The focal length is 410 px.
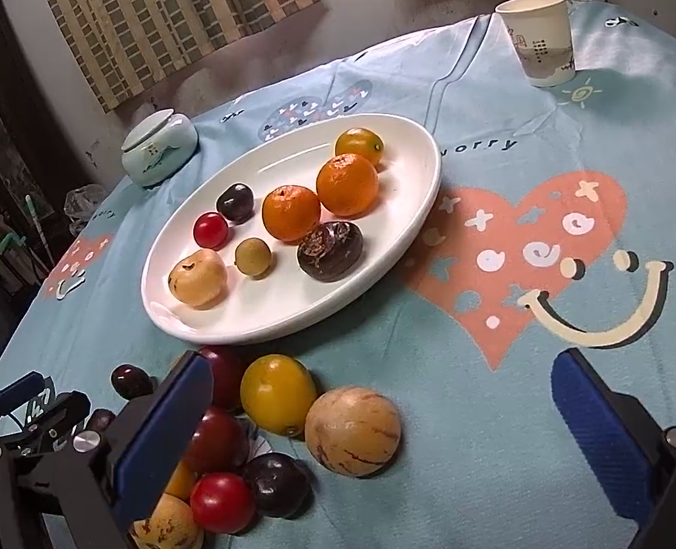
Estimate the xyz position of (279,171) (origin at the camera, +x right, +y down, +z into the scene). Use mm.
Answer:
(-59, -101, 389)

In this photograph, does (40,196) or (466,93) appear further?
(40,196)

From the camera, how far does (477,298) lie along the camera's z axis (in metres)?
0.21

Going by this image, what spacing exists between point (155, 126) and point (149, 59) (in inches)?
29.85

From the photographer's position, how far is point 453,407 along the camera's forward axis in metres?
0.17

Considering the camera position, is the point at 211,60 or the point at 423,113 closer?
the point at 423,113

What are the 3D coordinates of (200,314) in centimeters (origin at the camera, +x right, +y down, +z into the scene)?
(-10.2, 3.1, 28.7)

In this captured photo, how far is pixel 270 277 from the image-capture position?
0.945 ft

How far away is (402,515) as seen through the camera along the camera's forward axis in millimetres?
148

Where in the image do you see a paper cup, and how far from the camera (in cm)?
[539, 35], 28.4 cm

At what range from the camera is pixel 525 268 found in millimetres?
202

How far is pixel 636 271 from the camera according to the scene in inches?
6.41

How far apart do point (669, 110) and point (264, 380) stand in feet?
1.08

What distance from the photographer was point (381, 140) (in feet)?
1.03

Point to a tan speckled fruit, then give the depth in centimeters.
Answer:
[352,431], 15.5 centimeters

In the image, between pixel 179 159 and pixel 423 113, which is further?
pixel 179 159

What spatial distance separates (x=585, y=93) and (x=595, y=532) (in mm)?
330

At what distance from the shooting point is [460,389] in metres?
0.18

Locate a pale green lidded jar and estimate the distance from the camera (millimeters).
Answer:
(156, 144), 557 millimeters

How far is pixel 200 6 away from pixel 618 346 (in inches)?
45.60

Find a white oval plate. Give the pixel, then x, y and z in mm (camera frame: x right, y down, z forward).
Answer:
[410,230], at (40, -24, 219)
